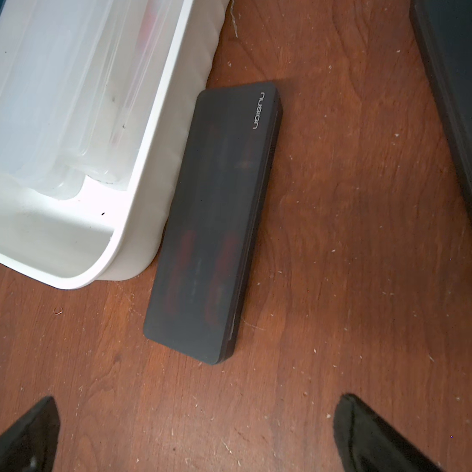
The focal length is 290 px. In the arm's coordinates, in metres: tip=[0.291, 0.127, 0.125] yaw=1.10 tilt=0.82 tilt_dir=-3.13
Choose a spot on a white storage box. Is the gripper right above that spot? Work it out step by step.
White storage box: pixel (52, 268)
Spot straight below the gripper: (275, 368)
Offset right in the picture ~ -0.161 m
Offset up in the picture ~ 0.066 m
Picture right, in the arm's axes = (cos(yaw), sin(yaw)) = (cos(1.10), sin(1.10)) = (0.454, 0.891)
Picture up, in the arm's axes = (-sin(yaw), cos(yaw)) = (-0.891, 0.454)
Move = offset right * picture right + offset up * picture up = -0.161 * (0.454, 0.891) + 0.066 * (-0.891, 0.454) = (-0.132, -0.113) m
New position = tip + move = (0.291, 0.127) + (-0.132, -0.113) = (0.159, 0.014) m
Length of the move = sqrt((-0.132)**2 + (-0.113)**2) = 0.174 m
Lined up (within 0.02 m)? 0.174 >= 0.02, so no
